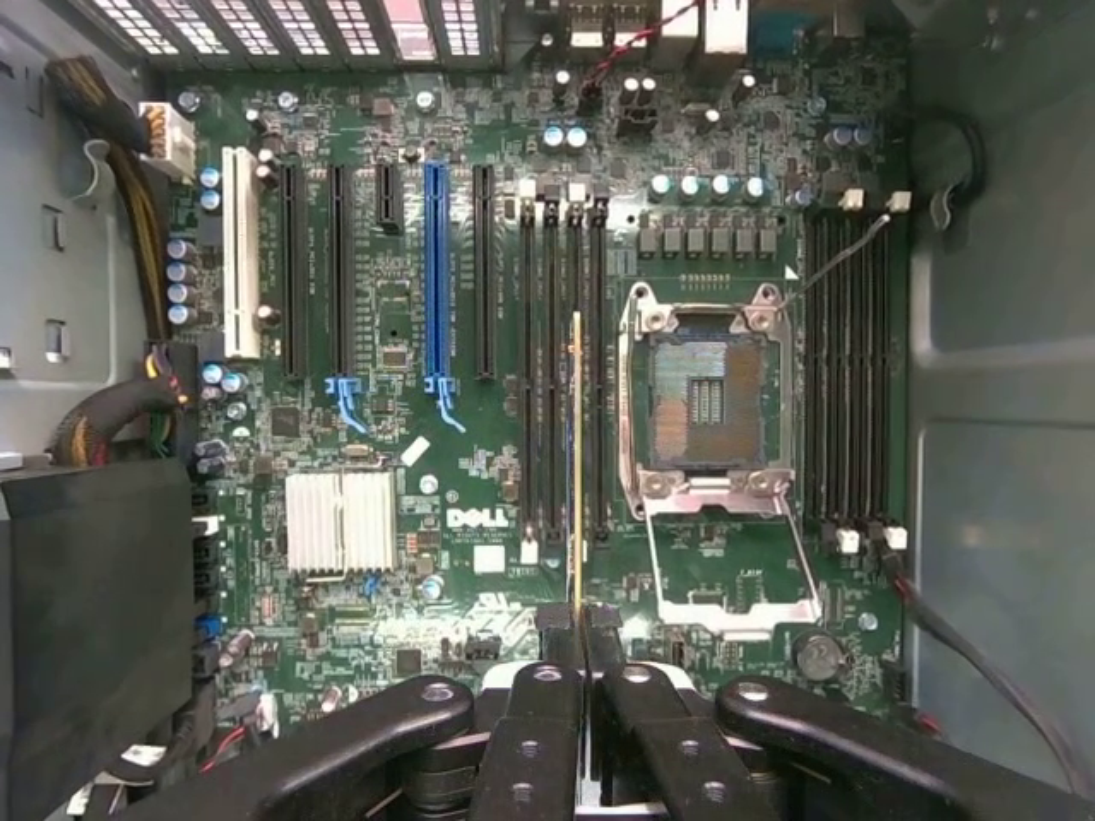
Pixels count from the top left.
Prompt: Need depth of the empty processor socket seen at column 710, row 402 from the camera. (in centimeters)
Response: 29.4 centimeters

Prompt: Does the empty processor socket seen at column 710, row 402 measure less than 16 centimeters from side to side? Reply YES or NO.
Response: YES

